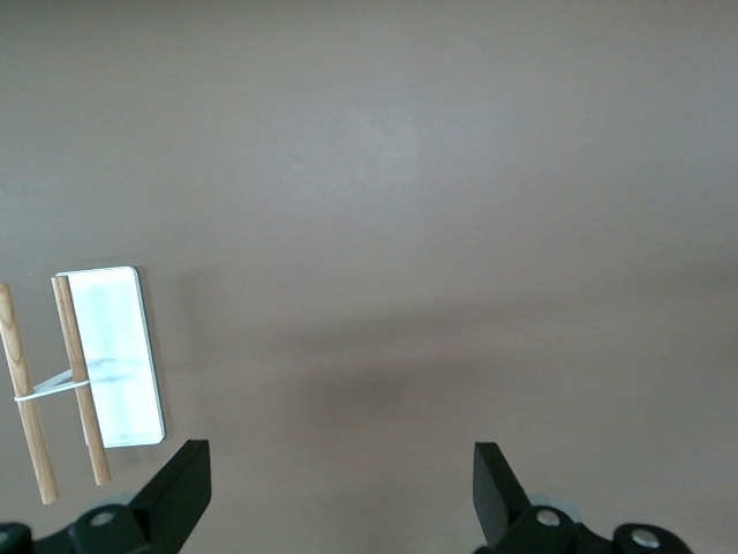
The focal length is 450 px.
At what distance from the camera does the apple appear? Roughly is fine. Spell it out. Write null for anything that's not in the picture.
null

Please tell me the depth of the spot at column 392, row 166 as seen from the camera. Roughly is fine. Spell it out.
Fifty-four centimetres.

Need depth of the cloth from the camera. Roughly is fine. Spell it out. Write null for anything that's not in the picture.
null

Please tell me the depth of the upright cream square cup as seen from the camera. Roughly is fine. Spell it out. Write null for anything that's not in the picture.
null

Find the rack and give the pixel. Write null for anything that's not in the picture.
column 81, row 379

